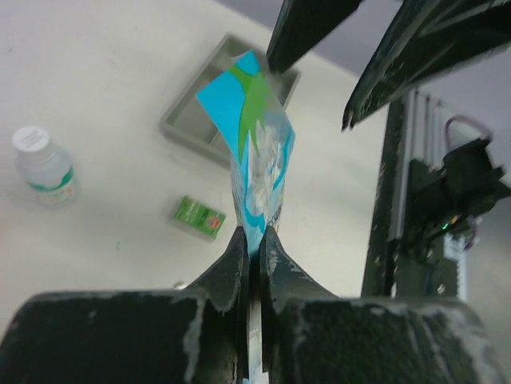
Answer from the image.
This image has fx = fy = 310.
Operator: How broad is the small green box at <204, 219>?
[1] 0.015 meters
[2] 0.007 meters
[3] 0.031 meters
[4] 0.003 meters
Robot: 3
Operator: I need the actual distance from the small green box at <204, 219> to the blue packet at <240, 102>, not the on-screen one.
[1] 0.162 meters
[2] 0.282 meters
Robot: 2
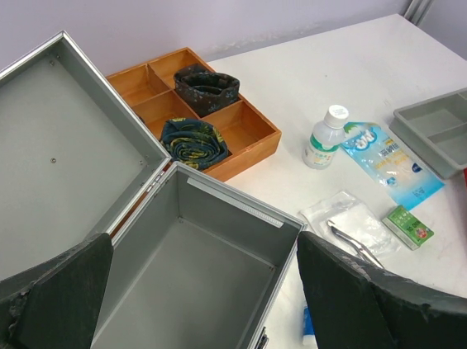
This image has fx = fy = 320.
Operator: How broad is the white bottle at <328, 135>?
[1] 0.042 meters
[2] 0.005 meters
[3] 0.020 meters
[4] 0.010 meters
Robot: 1
Operator: I need the actual distance from the blue packet at <409, 183> to the white bottle at <328, 135>, not the on-screen one.
[1] 0.161 meters
[2] 0.342 meters
Robot: 1
